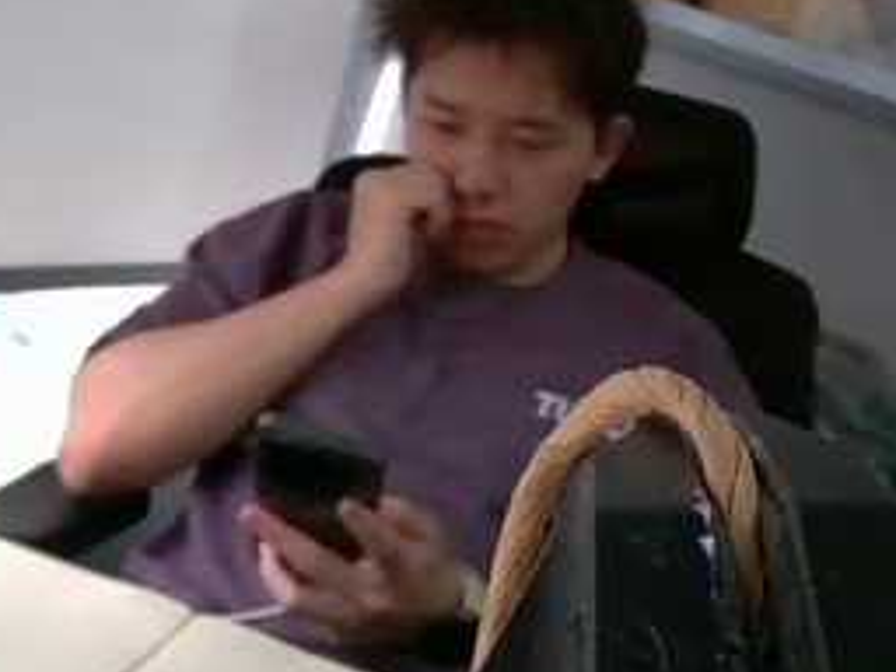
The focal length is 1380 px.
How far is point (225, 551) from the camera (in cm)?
94.6
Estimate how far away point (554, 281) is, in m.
1.087
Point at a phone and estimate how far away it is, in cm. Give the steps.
Pixel: (313, 470)
Opposite edges: (257, 468), (370, 506)
Apparent size = √((370 − 257)² + (506 − 468)²) = 119 px
True size ≈ 7.5 cm
Depth = focal length × true size ÷ apparent size = 1380 × 7.5 ÷ 119 = 87.0 cm
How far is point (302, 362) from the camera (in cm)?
101.1
